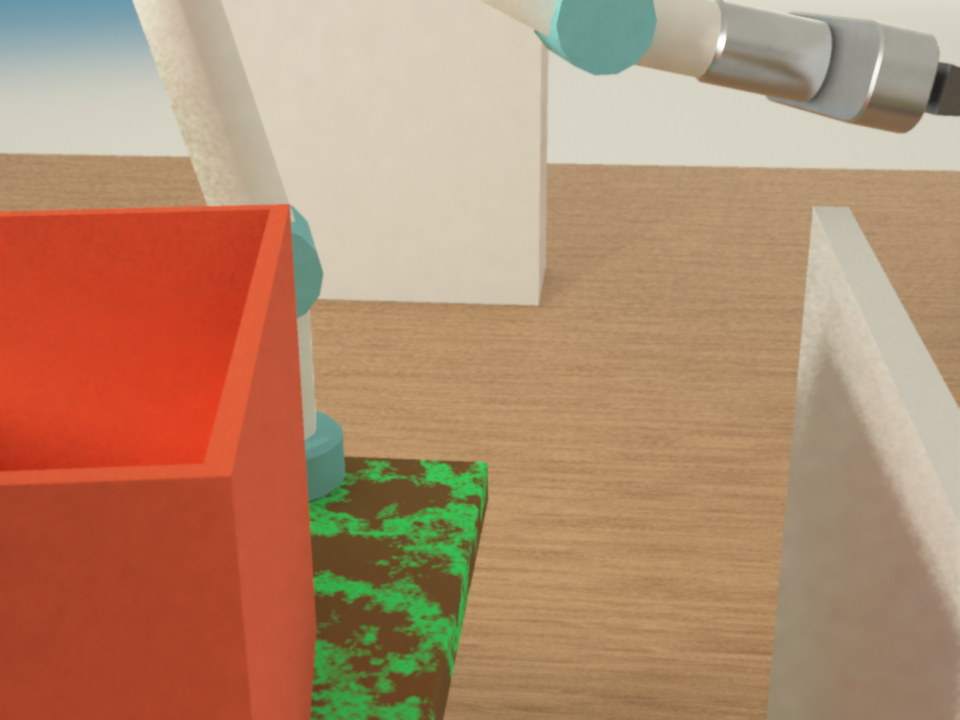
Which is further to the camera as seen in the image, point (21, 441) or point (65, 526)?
point (21, 441)

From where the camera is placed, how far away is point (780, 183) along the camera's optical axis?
4.565 metres

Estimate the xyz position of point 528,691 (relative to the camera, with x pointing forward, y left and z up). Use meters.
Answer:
(1.947, -0.071, -0.482)

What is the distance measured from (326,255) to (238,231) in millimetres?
2899

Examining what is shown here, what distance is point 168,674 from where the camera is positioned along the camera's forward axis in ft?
1.209

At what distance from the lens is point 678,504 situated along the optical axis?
8.093 ft

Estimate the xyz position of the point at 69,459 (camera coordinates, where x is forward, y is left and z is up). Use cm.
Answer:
(61.7, 18.9, -4.6)

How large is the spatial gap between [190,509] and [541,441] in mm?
2378

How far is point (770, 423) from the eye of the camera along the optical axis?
2.788 m

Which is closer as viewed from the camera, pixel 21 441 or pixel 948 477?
pixel 948 477

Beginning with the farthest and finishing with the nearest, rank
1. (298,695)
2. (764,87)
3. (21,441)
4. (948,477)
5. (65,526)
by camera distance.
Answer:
(764,87) > (21,441) > (298,695) > (948,477) > (65,526)

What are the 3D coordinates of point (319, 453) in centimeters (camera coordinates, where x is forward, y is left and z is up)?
(78.3, 9.4, -5.5)

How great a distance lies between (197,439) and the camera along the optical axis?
2.027 feet

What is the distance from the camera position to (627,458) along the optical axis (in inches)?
104.04

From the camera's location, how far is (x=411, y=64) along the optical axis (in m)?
3.248

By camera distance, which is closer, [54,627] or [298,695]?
[54,627]

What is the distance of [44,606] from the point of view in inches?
14.08

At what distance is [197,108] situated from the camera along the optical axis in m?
0.705

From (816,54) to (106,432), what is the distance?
447 millimetres

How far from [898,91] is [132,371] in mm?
431

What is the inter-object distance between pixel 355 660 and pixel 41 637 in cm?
29.9

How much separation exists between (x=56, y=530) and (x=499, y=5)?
47.1 cm

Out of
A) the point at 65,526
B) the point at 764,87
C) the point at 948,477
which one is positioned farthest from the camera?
the point at 764,87
